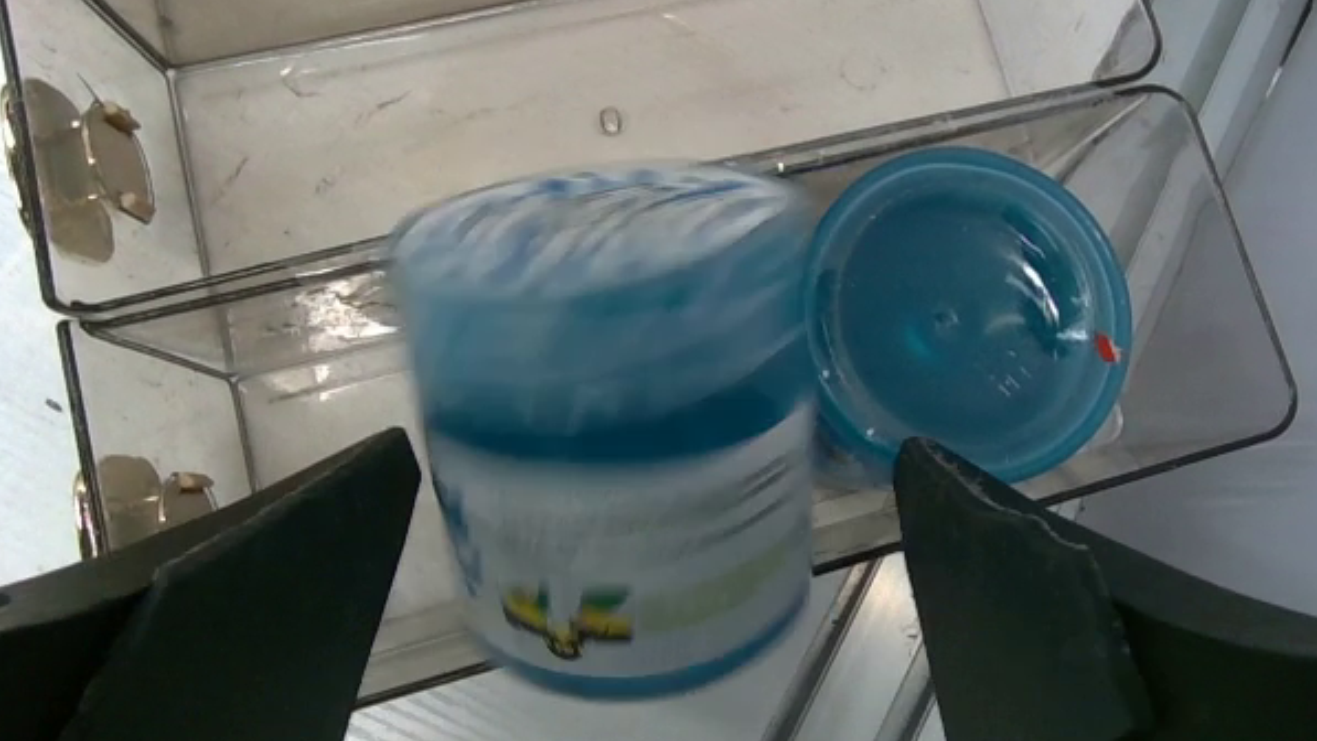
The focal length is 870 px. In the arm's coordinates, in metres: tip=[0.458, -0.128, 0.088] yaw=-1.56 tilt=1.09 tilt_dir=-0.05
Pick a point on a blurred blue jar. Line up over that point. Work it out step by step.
Blurred blue jar: at (612, 426)
Spot straight below the gripper: (652, 457)
Error right in the image ≈ -0.008 m
Error up in the image ≈ 0.002 m
Image right, in the arm's axes = (cos(yaw), sin(yaw)) = (cos(-1.56), sin(-1.56)) = (0.011, -1.000)
Image up, in the arm's axes = (-sin(yaw), cos(yaw)) = (1.000, 0.011)
Move = error right × image right + error up × image up = -0.008 × (0.011, -1.000) + 0.002 × (1.000, 0.011) = (0.002, 0.008) m
Goal = tip + move = (0.458, -0.128) + (0.002, 0.008) = (0.460, -0.120) m
Length of the move = √(0.002² + 0.008²) = 0.008 m
Already lined up (within 0.02 m)? 0.008 < 0.02, so yes
